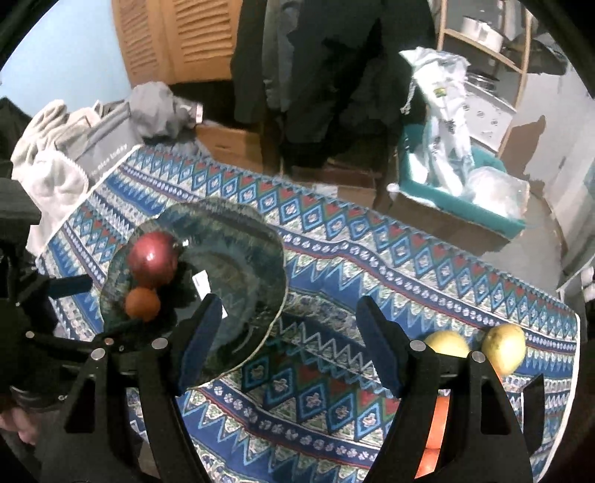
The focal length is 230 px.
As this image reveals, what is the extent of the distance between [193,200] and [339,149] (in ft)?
1.964

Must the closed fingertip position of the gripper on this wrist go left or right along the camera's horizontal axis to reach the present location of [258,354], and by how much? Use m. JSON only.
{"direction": "left", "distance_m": 0.031}

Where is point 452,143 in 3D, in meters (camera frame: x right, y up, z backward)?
(0.356, 0.209, -0.370)

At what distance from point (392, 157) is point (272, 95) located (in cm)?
34.6

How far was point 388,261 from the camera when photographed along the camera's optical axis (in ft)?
0.871

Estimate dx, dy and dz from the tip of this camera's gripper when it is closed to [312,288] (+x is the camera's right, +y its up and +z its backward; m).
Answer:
(0.027, -0.017, -0.119)

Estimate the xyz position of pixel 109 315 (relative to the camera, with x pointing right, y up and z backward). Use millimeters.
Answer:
(-217, -91, -207)

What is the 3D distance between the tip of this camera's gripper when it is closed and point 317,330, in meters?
0.101

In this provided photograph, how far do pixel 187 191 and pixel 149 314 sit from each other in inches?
8.92

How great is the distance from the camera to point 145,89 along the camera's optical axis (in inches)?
22.71

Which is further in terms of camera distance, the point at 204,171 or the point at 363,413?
the point at 204,171

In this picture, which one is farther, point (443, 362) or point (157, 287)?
point (157, 287)

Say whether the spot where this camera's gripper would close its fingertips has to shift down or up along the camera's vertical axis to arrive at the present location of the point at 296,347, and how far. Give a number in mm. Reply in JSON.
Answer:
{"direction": "down", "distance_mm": 65}

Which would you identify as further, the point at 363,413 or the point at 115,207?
the point at 115,207

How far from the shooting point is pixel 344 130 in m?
0.558

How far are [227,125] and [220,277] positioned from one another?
74.9 cm

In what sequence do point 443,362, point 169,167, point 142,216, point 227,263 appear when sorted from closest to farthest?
point 443,362, point 227,263, point 142,216, point 169,167

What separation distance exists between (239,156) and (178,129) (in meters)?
0.265

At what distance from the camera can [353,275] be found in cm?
24.4

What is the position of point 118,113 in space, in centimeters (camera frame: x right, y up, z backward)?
(-42.1, 31.5, -39.0)

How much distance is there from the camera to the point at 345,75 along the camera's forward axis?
41.0 cm

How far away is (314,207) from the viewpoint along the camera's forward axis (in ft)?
1.053

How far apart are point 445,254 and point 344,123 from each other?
437 mm

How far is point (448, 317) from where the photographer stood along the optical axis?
0.229 metres

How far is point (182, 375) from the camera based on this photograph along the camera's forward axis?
62 mm

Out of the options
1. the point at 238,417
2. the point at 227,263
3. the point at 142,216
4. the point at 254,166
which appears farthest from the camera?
the point at 254,166

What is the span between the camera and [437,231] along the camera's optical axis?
0.447m
